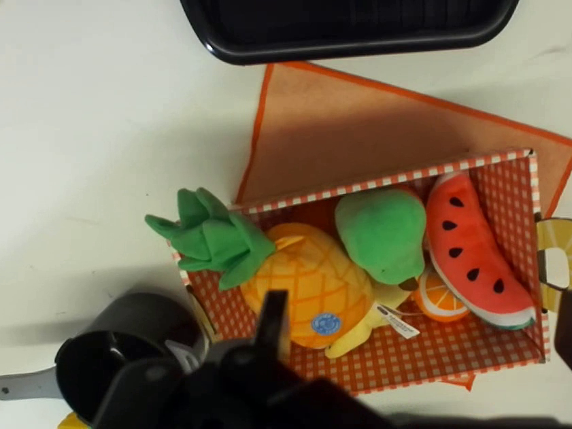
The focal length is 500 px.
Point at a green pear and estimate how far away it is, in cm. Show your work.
Location: (381, 231)
Endpoints: (343, 244), (425, 230)
Span in the image = sqrt((425 - 343)^2 + (244 - 230)^2) = 83 px
True span ≈ 5.7 cm
Depth = focal length * true span / span in the image = 500 * 5.7 / 83 = 34.3 cm
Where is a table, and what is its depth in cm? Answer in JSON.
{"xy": [56, 170], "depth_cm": 44.3}
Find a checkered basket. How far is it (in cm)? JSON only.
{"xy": [416, 355], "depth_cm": 42.4}
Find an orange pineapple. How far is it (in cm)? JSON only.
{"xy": [313, 293], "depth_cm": 34.5}
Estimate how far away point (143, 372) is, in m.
0.106
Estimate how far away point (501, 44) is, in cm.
39.8
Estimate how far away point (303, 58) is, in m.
0.384
